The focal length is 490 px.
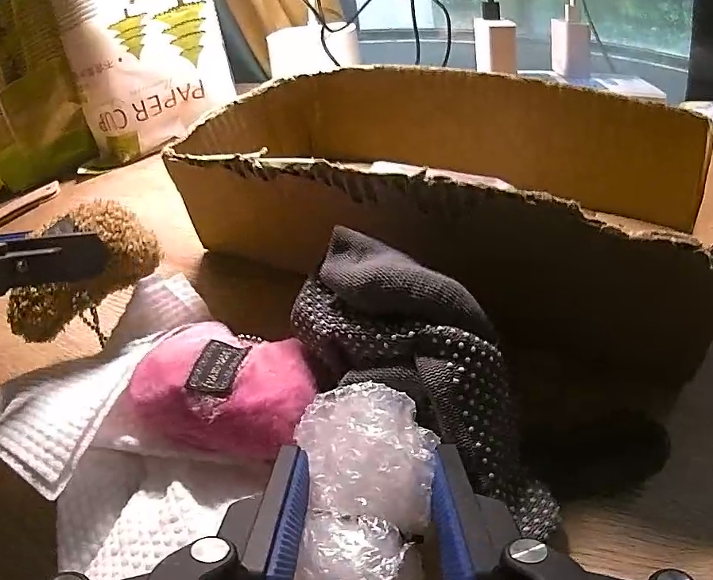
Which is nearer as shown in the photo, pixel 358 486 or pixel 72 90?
pixel 358 486

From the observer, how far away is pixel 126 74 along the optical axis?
1.189 ft

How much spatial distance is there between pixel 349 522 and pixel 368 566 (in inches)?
0.49

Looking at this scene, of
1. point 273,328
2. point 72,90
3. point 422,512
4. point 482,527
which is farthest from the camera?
point 72,90

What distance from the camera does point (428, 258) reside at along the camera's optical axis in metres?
0.18

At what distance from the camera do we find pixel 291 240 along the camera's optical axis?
0.720 feet

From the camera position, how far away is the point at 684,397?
0.491 ft

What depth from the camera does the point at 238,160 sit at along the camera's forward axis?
0.20 meters

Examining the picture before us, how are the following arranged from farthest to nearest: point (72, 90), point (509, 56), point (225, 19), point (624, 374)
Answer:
point (225, 19) > point (72, 90) > point (509, 56) > point (624, 374)

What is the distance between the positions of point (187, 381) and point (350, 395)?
0.06m

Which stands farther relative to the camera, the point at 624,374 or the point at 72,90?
the point at 72,90

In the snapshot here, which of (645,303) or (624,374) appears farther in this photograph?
(624,374)

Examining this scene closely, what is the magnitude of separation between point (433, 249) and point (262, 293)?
0.307 feet

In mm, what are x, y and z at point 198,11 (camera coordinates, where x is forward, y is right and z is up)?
(366, -139, 247)

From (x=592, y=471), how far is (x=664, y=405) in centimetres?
4.2

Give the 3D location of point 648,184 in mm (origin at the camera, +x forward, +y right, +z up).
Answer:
(221, 153, 59)

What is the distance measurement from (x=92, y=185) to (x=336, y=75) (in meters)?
0.25

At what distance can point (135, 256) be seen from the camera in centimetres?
19.0

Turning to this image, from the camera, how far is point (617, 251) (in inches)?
5.27

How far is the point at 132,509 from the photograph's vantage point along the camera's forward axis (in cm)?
13.4

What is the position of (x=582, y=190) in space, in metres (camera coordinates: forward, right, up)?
(0.245, 0.123, 0.056)

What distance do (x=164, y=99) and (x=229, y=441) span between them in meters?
0.35

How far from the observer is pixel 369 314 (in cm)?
14.5
